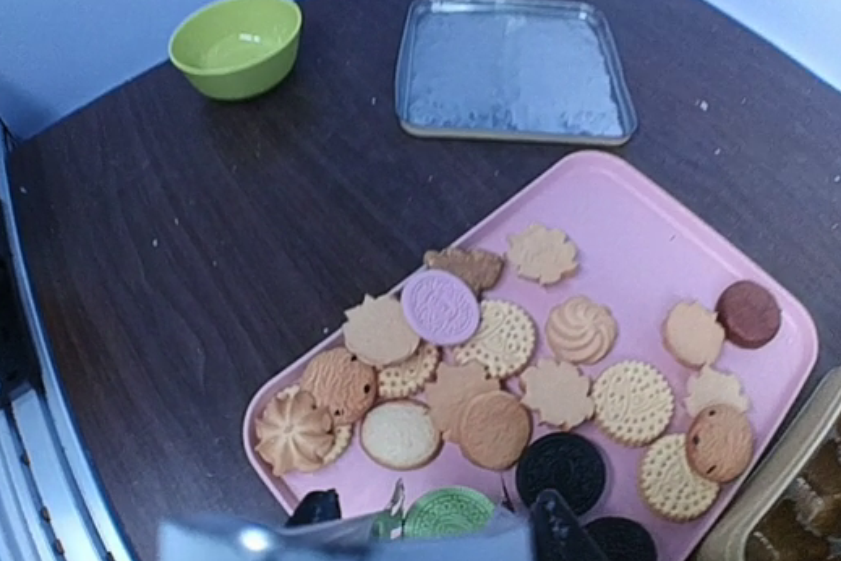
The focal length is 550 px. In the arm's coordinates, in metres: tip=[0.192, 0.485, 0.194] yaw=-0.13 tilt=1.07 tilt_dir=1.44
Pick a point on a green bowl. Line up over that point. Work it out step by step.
Green bowl: at (234, 47)
Going straight down, the gripper lands at: (438, 558)
Error right in the image ≈ -0.170 m
Error up in the image ≈ 0.386 m
Image right, in the arm's axes = (cos(yaw), sin(yaw)) = (cos(-0.13), sin(-0.13)) = (0.992, -0.130)
Image up, in the arm's axes = (-sin(yaw), cos(yaw)) = (0.130, 0.992)
Move = error right × image right + error up × image up = -0.170 × (0.992, -0.130) + 0.386 × (0.130, 0.992) = (-0.118, 0.405) m
New position = tip + move = (0.192, 0.485) + (-0.118, 0.405) = (0.074, 0.890) m
Distance to move = √((-0.118)² + 0.405²) = 0.422 m
Lined up before the move (within 0.02 m)? 0.422 ≥ 0.02, so no
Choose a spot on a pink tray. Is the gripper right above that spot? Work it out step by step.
Pink tray: at (648, 256)
Going straight down, the gripper lands at: (438, 558)
Error right in the image ≈ 0.141 m
Error up in the image ≈ 0.174 m
Image right, in the arm's axes = (cos(yaw), sin(yaw)) = (cos(-0.13), sin(-0.13)) = (0.992, -0.130)
Image up, in the arm's axes = (-sin(yaw), cos(yaw)) = (0.130, 0.992)
Move = error right × image right + error up × image up = 0.141 × (0.992, -0.130) + 0.174 × (0.130, 0.992) = (0.162, 0.154) m
New position = tip + move = (0.192, 0.485) + (0.162, 0.154) = (0.354, 0.639) m
Distance to move = √(0.162² + 0.154²) = 0.224 m
Lined up (within 0.02 m)? 0.224 ≥ 0.02, so no
